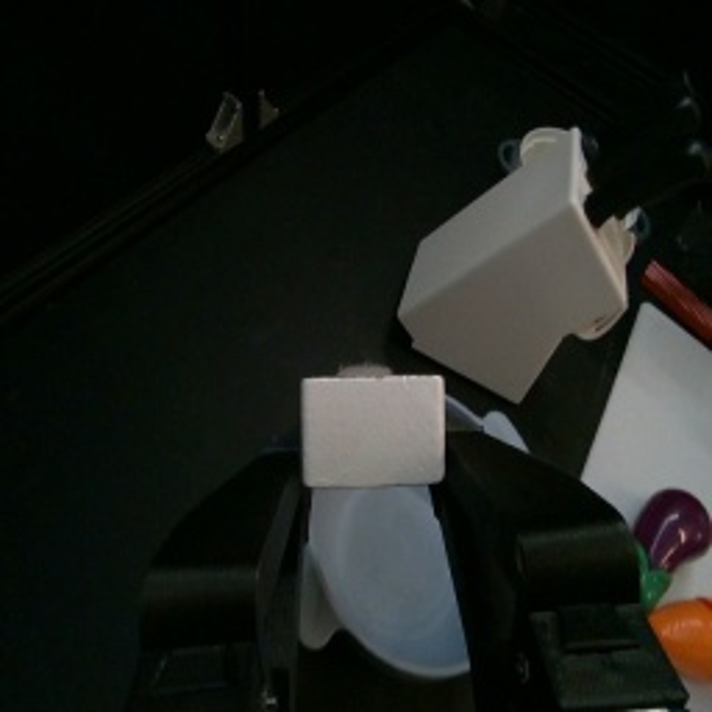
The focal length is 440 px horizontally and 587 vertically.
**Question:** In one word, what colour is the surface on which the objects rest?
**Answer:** Black

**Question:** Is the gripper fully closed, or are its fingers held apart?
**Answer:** Held apart

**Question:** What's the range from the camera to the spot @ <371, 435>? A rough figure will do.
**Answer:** 4 in

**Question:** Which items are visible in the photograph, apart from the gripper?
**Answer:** A white block, a pale bowl, a white container, a white board, a purple toy vegetable, an orange toy item and a red stick-like object

